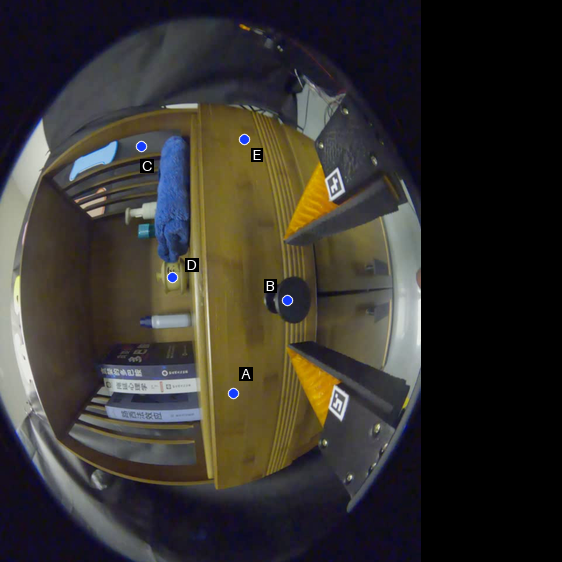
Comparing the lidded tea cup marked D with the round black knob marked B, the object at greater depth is the lidded tea cup.
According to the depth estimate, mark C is 60 cm from the camera.
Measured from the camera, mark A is 17 cm away.
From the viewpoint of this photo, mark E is 19 cm away.
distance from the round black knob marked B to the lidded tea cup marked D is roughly 33 cm
